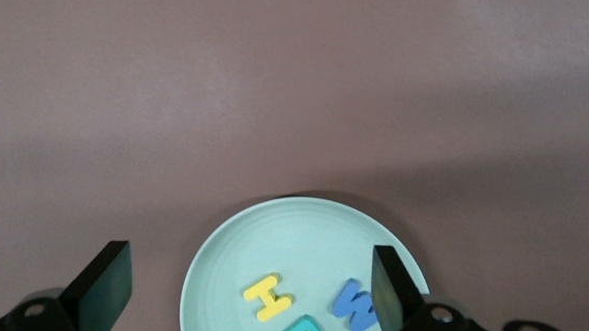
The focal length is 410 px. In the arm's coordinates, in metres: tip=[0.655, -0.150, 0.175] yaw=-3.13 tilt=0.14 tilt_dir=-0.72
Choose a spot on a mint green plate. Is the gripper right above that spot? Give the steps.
Mint green plate: pixel (255, 260)
Where the gripper would land: (289, 185)
Offset right in the picture ≈ -0.031 m
Offset up in the picture ≈ -0.064 m
Picture right, in the arm's axes = (cos(yaw), sin(yaw)) = (cos(-3.13), sin(-3.13)) = (-1.000, -0.012)
Picture up, in the arm's axes = (-sin(yaw), cos(yaw)) = (0.012, -1.000)
Move = offset right × picture right + offset up × picture up = -0.031 × (-1.000, -0.012) + (-0.064) × (0.012, -1.000) = (0.030, 0.064) m
Target = tip + move = (0.655, -0.150) + (0.030, 0.064) = (0.685, -0.086) m
Length of the move = √(0.030² + 0.064²) = 0.071 m
Lined up (within 0.02 m)? 0.071 ≥ 0.02, so no
